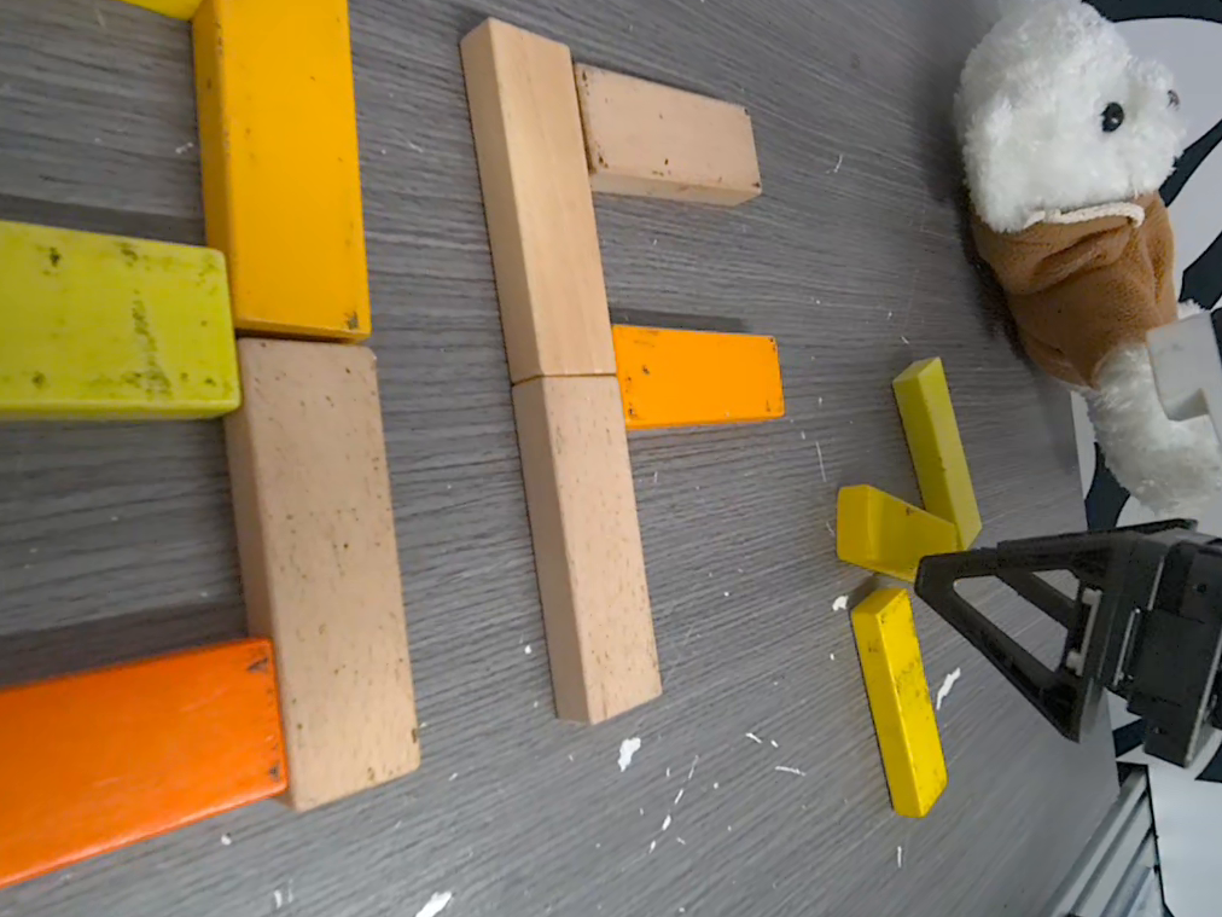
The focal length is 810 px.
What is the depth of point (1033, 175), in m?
0.434
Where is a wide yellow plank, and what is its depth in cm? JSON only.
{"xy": [269, 23], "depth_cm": 16.9}
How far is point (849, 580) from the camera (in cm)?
35.5
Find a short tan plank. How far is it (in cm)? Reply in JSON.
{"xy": [302, 431], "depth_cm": 16.7}
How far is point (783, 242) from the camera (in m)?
0.340
